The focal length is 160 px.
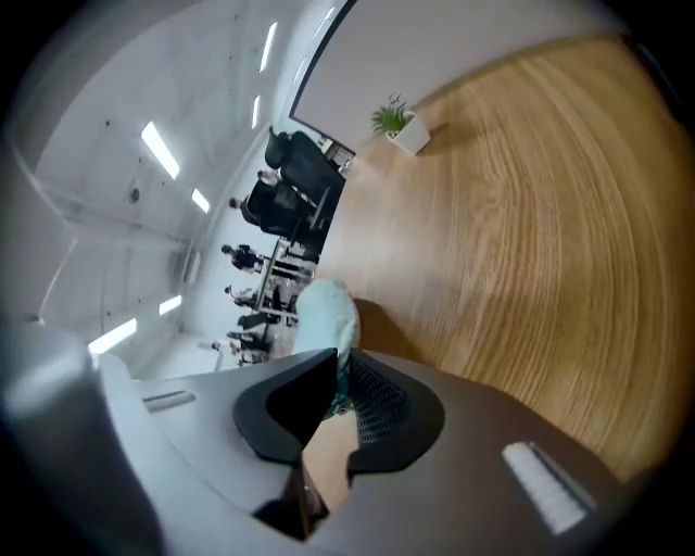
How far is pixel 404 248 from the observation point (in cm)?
19.5

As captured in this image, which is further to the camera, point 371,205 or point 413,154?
point 371,205

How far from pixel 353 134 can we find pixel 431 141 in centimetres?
32.3

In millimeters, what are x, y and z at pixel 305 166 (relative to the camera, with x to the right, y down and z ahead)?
(-263, -692, 958)

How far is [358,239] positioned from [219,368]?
220.43 inches

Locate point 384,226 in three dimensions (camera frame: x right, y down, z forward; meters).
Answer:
(0.059, -0.069, 0.240)

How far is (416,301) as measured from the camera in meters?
0.160

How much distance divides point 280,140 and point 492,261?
1.165 metres

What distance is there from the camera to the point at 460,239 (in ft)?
0.445

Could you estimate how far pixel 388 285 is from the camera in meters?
0.201

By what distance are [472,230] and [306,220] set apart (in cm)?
145.9

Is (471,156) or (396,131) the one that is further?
(396,131)

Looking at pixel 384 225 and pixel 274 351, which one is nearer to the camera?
pixel 384 225

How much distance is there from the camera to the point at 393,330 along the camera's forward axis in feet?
0.566

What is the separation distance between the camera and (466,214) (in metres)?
0.135

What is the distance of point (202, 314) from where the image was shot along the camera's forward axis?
3898 millimetres

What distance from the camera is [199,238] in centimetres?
393.3
